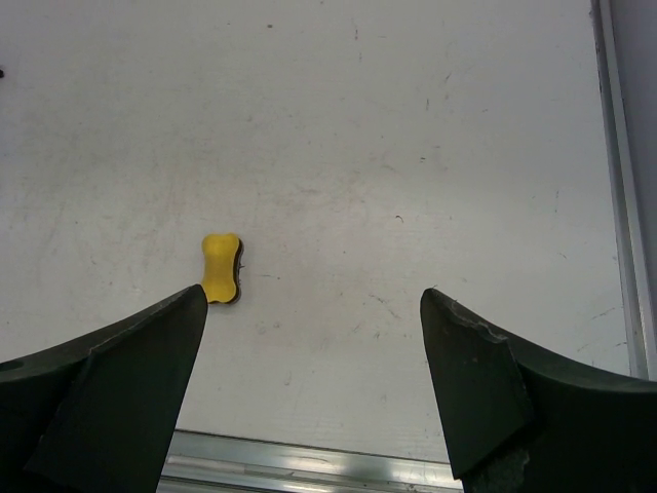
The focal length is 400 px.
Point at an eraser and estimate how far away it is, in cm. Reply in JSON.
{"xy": [221, 268], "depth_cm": 40.6}
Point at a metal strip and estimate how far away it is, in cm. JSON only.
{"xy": [616, 185], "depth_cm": 41.2}
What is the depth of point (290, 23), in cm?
50.8
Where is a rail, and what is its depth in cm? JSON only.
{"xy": [308, 467], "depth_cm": 36.5}
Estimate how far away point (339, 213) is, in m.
0.430
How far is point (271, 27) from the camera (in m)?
0.509
